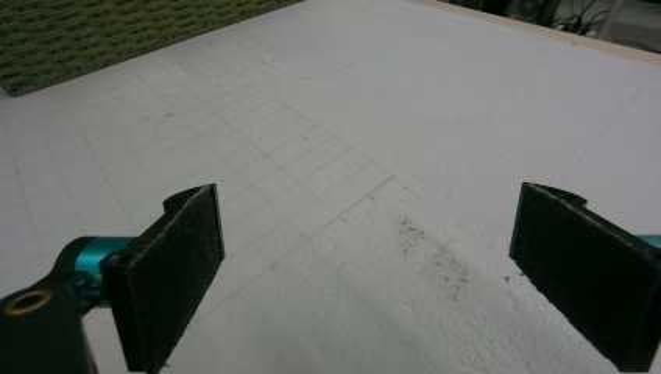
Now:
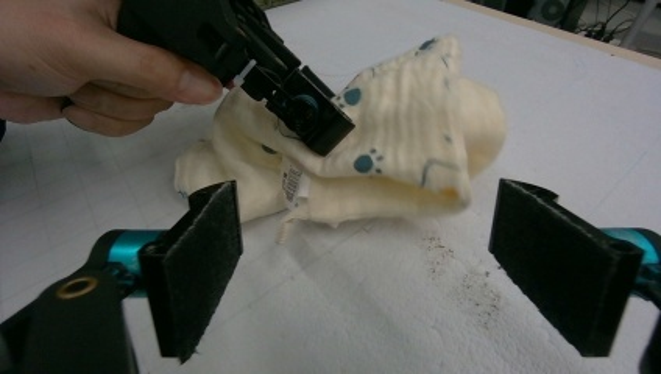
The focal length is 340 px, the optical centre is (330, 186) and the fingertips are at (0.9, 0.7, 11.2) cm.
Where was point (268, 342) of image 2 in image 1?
[251, 327]
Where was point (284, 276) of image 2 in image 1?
[265, 266]
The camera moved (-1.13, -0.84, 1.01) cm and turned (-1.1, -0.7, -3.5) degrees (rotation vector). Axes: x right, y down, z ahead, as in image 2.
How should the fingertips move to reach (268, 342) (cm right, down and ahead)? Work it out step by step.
Match in image 1: (251, 327)
Lens distortion: small
Without the rotation = (251, 327) rotated by (1.1, 0.7, 3.5) degrees = (248, 314)
Shift in y = 314 - 342 = -28 px
Pixels from centre = 314 - 186 = 128 px
Depth = (focal length * move down - pixels from centre * move ahead) / shift = (340 * (-0.84) - 128 * 1.01) / (-28) = (-285.6 - 129.28) / (-28) = -414.88 / (-28) = 14.8 cm
Right of the camera = (x - centre x) * depth / focal length = (268 - 330) * 14.8 / 340 = -2.7 cm
Down from the camera = (y - centre y) * depth / focal length = (342 - 186) * 14.8 / 340 = 6.8 cm
From the fingertips = (right, down, depth) - fingertips = (-2.7, 6.8, 14.8) - (0.9, 0.7, 11.2) = (-3.6, 6.1, 3.6) cm
Between the fingers? no
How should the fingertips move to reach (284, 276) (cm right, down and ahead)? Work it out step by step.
Match in image 1: (265, 266)
Lens distortion: small
Without the rotation = (265, 266) rotated by (1.1, 0.7, 3.5) degrees = (265, 255)
Shift in y = 255 - 276 = -21 px
Pixels from centre = 255 - 186 = 69 px
Depth = (focal length * move down - pixels from centre * move ahead) / shift = (340 * (-0.84) - 69 * 1.01) / (-21) = (-285.6 - 69.69) / (-21) = -355.29 / (-21) = 16.9 cm
Right of the camera = (x - centre x) * depth / focal length = (284 - 330) * 16.9 / 340 = -2.3 cm
Down from the camera = (y - centre y) * depth / focal length = (276 - 186) * 16.9 / 340 = 4.5 cm
From the fingertips = (right, down, depth) - fingertips = (-2.3, 4.5, 16.9) - (0.9, 0.7, 11.2) = (-3.2, 3.8, 5.7) cm
Between the fingers? no
